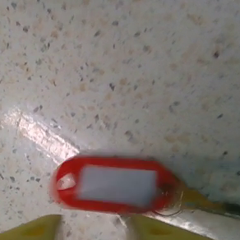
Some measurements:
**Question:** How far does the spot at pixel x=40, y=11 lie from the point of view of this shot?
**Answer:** ~5.3 inches.

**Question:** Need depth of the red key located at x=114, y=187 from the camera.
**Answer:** ~5.0 inches.

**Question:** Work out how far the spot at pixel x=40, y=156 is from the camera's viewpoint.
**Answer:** ~5.6 inches.

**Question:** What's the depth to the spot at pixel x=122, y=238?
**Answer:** ~5.4 inches.

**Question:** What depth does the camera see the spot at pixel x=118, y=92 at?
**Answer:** ~5.1 inches.

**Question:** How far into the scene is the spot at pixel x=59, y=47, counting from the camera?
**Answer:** ~5.3 inches.

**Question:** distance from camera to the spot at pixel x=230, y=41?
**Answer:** ~4.6 inches.

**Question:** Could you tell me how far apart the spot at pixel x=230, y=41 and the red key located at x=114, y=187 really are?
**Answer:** ~2.7 inches.

